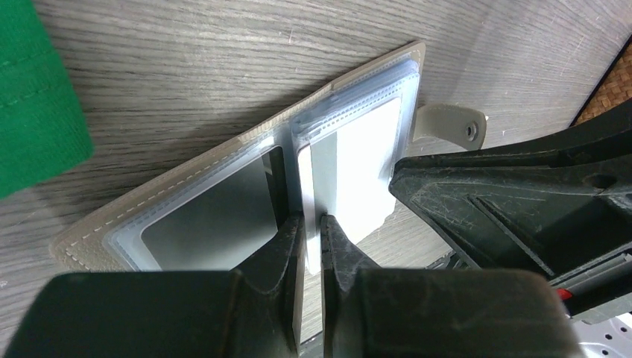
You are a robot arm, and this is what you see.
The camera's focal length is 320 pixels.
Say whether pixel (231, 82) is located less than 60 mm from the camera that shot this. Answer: no
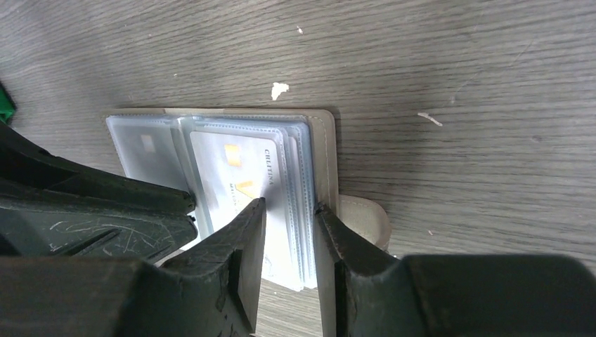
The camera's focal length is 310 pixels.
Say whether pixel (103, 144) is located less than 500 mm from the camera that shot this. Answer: yes
